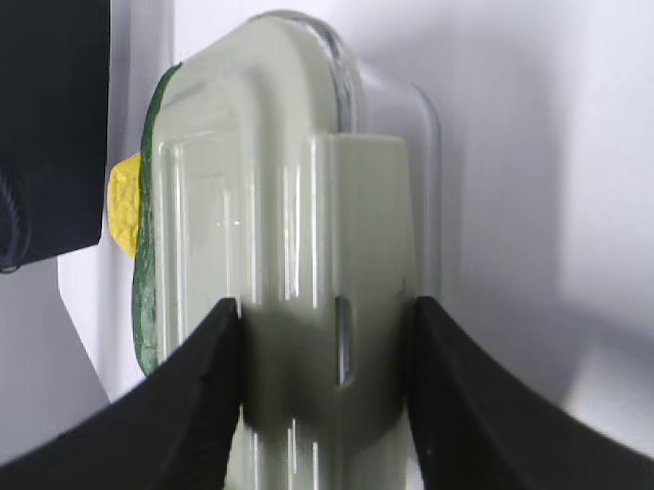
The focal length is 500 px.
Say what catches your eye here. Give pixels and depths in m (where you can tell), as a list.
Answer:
- cucumber [146, 265]
- lunch box [297, 204]: 0.091 m

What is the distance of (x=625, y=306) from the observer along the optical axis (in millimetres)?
104

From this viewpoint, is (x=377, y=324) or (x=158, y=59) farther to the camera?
(x=158, y=59)

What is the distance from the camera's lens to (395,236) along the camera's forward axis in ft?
0.32

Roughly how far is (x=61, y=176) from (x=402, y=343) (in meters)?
0.32

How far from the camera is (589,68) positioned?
0.353 ft

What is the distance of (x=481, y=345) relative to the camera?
5.26 inches

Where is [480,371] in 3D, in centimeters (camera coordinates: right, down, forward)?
(2.6, 2.5, 8.6)

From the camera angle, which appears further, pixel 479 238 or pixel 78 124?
pixel 78 124

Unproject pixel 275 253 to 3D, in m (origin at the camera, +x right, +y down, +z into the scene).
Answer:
(-0.010, 0.005, 0.096)

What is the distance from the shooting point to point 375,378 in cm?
9.7

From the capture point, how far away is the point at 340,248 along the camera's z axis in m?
0.09

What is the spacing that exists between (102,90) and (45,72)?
3.5 centimetres

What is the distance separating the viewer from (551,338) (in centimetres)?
11.8

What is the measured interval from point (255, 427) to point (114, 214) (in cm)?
23.0

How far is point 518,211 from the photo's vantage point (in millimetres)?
123

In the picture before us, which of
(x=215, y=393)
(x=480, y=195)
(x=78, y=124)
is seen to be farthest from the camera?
(x=78, y=124)

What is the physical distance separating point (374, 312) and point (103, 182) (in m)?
0.33
